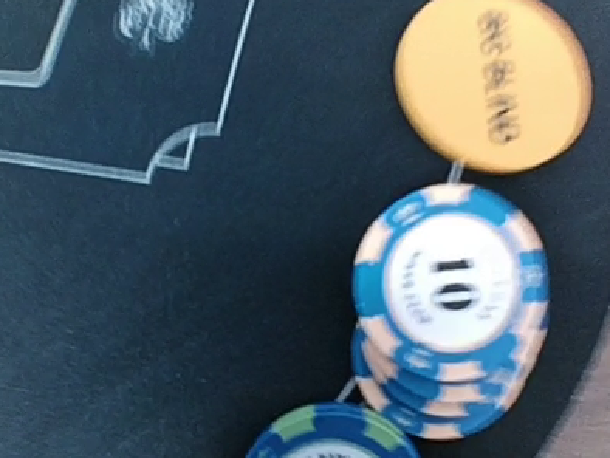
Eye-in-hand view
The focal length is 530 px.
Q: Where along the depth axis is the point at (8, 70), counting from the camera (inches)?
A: Roughly 4.8 inches
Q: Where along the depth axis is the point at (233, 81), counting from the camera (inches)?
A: Roughly 4.8 inches
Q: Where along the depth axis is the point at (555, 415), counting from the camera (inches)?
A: Roughly 4.4 inches
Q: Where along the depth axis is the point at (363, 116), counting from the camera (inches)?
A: Roughly 4.7 inches
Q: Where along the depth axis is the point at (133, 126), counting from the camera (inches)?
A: Roughly 4.7 inches
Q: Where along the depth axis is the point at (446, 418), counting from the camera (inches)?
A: Roughly 4.2 inches
